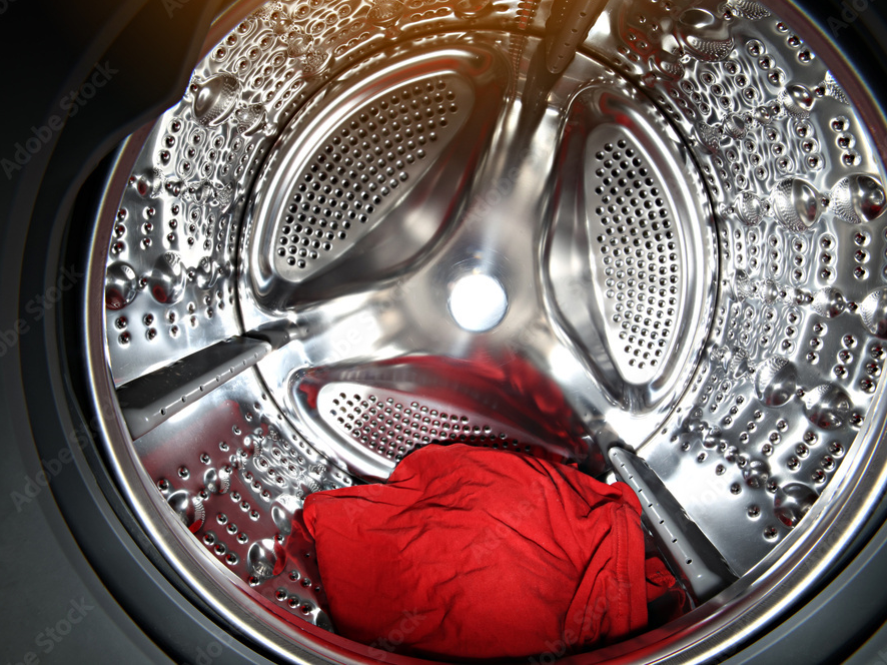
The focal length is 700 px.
How far does the oval perforated panel seen at <634, 253> extend at its longest in cm?
19.6 centimetres
